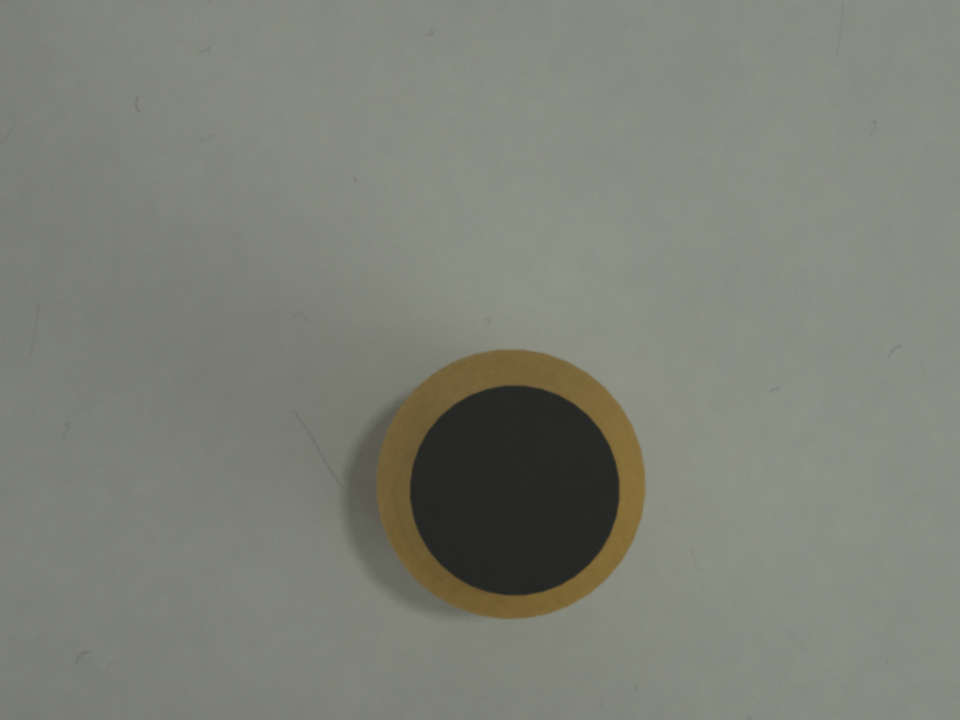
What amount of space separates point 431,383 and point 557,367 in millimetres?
21

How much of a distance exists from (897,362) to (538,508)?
14.5 centimetres

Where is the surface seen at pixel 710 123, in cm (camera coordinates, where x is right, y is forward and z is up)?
(5.0, 35.7, 5.1)

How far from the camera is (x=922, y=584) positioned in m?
0.352

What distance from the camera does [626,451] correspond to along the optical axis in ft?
0.868

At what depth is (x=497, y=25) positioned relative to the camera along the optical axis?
358 mm

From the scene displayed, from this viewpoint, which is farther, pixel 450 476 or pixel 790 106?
pixel 790 106

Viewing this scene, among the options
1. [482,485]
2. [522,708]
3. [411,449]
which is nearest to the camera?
[482,485]

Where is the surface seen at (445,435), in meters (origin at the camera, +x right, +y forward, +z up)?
(-0.005, 0.237, -0.011)

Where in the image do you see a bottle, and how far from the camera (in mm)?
[510,484], 236 mm

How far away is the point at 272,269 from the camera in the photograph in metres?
0.356

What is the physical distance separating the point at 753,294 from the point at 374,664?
4.45 inches

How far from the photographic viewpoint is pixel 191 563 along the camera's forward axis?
1.157ft

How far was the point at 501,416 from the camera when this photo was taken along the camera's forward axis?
0.237m

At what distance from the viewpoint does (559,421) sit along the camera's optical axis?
237mm

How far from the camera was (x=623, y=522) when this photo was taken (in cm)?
26.3

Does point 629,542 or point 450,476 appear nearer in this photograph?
point 450,476

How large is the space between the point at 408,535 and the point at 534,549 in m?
0.032
